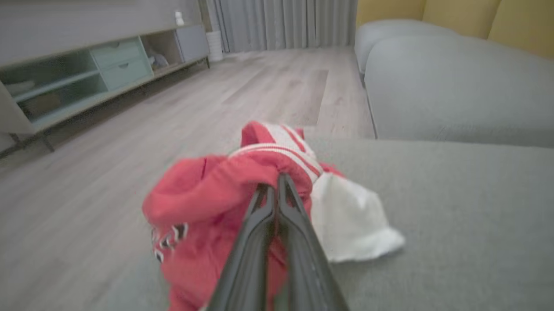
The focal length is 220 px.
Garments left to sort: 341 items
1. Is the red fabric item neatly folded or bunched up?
bunched up
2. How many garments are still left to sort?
341 items
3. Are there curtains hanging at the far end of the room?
Yes, grey curtains hang at the far end of the room.
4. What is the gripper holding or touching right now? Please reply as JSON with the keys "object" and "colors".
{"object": "crumpled cloth or garment", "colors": ["red", "white"]}
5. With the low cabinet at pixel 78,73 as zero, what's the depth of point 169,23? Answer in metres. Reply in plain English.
The depth gap between the low cabinet at pixel 78,73 and the farther point 169,23 is 0.99 meters.
